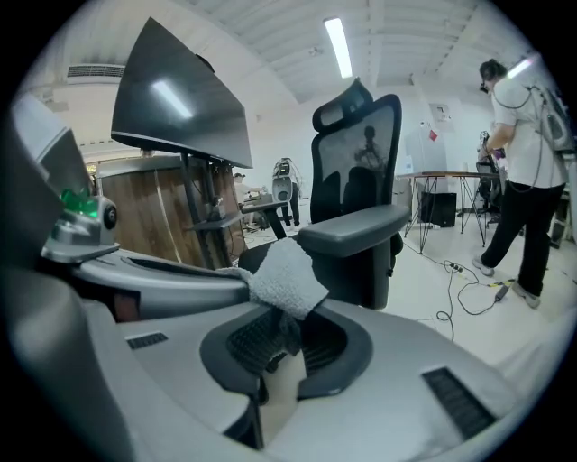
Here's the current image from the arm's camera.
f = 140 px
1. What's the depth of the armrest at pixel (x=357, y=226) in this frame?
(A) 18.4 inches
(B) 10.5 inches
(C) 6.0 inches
C
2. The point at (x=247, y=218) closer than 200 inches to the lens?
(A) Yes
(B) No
A
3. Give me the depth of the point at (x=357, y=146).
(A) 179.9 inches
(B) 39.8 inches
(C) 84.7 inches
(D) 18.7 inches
D
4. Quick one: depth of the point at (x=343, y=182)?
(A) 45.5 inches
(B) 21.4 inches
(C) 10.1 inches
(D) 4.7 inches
B
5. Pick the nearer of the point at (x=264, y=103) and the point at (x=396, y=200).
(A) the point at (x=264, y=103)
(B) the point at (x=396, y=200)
B
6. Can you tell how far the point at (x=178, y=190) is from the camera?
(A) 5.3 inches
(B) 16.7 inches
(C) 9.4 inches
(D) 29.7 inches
D
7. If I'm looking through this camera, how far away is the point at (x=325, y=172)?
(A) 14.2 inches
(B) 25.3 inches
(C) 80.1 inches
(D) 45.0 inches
B
